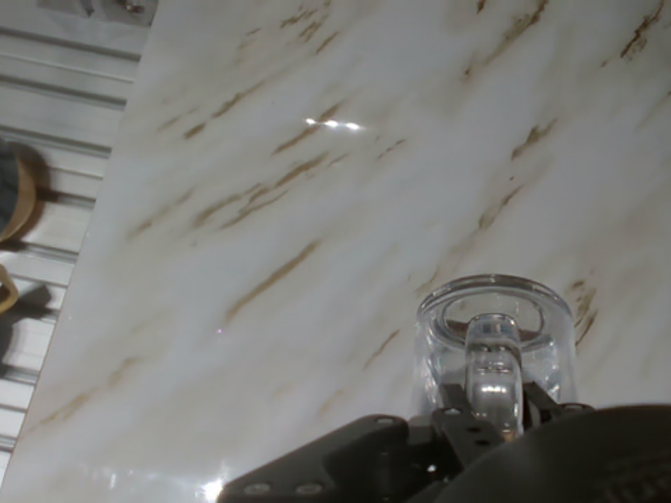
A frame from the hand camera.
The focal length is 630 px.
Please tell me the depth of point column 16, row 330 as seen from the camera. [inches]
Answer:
18.4 inches
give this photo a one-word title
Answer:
grasp
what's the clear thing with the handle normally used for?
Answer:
holding drinks
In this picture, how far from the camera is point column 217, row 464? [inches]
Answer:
17.0 inches
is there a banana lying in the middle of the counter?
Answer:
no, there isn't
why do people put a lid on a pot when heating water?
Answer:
so it boils faster
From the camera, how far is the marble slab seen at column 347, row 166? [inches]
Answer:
20.2 inches
